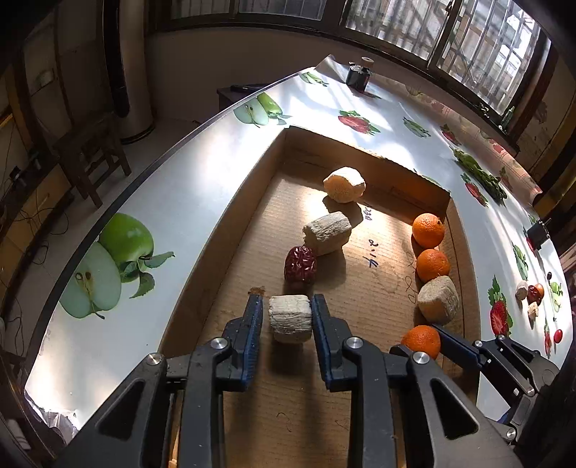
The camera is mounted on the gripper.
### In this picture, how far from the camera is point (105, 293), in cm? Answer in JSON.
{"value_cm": 11.3}

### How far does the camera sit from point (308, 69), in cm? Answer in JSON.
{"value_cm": 44.4}

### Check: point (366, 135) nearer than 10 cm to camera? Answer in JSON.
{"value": false}

